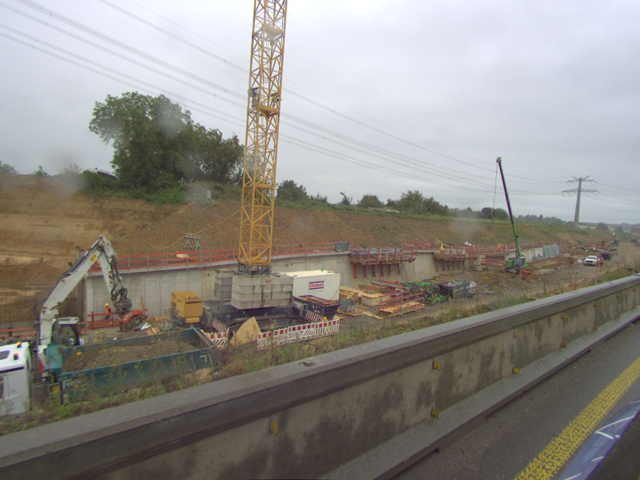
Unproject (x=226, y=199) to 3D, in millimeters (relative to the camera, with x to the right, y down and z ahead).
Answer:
(-12147, -5080, 50687)

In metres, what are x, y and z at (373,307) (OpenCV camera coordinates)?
(4.79, 5.75, 36.02)

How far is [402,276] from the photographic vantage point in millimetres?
56936

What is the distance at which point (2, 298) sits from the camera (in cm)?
3201

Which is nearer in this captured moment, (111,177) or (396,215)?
(111,177)

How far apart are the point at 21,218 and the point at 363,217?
48256 millimetres

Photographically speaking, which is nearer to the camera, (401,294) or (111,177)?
(401,294)

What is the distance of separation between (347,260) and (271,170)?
2432 cm

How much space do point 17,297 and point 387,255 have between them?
39205 millimetres

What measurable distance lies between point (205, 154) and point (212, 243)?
96.1 ft

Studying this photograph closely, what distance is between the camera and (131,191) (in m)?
50.7

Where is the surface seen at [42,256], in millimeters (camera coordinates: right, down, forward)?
(-30169, 1703, 41101)

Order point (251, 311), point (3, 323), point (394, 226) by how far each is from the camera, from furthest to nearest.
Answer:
point (394, 226), point (3, 323), point (251, 311)

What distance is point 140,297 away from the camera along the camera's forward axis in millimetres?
31828

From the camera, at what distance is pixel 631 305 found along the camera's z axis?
796cm

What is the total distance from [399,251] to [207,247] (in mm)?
27780

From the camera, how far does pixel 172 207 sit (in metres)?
47.8

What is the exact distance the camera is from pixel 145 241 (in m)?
37.0

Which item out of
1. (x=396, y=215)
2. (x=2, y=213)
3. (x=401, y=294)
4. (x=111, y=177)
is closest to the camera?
(x=401, y=294)

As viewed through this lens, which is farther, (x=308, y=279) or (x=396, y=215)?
(x=396, y=215)

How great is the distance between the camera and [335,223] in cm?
5877

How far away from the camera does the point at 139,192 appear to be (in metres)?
50.4

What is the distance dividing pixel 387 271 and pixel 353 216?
43.6 feet
